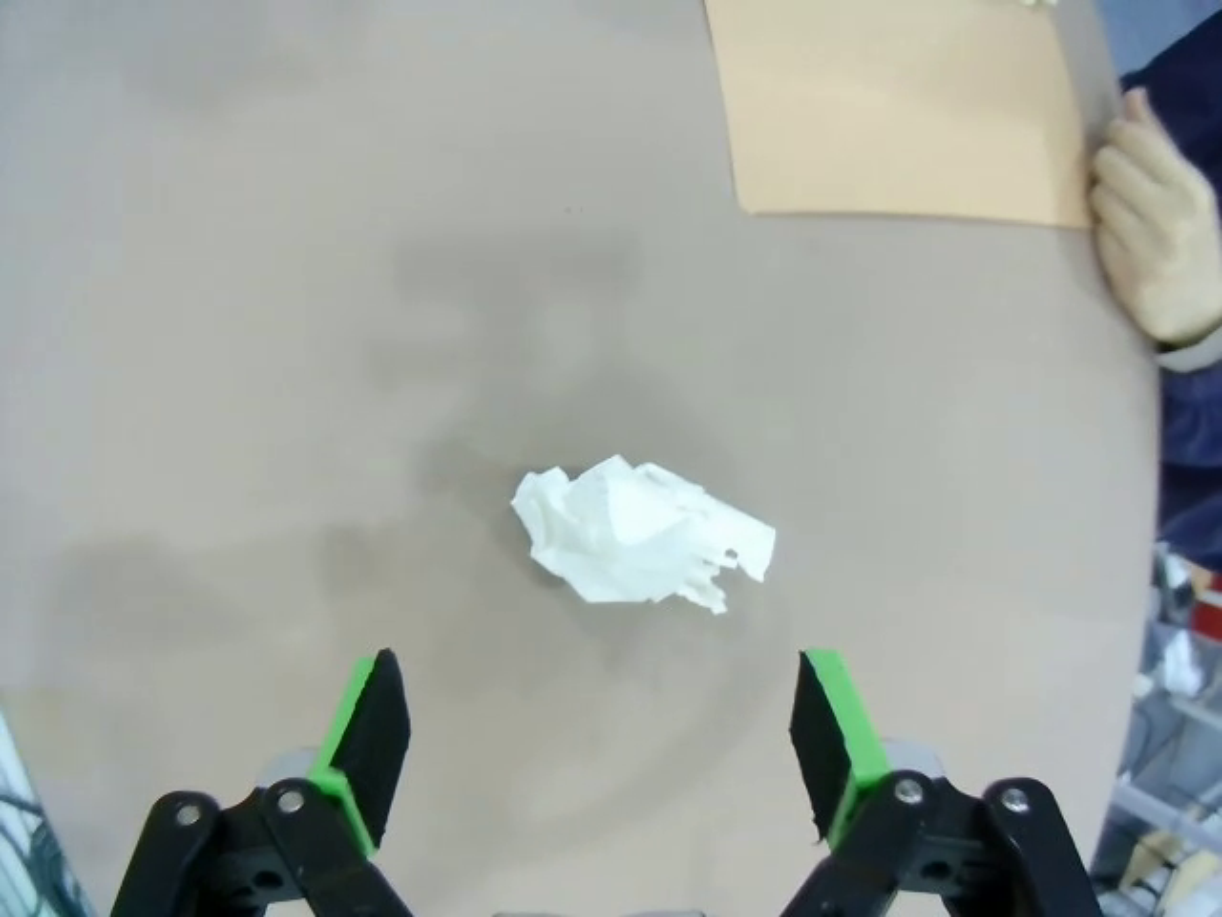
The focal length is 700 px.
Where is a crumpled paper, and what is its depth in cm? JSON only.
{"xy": [648, 533], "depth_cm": 20.5}
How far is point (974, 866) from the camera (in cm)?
8.3
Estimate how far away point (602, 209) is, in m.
0.237
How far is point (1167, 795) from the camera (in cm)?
172.5
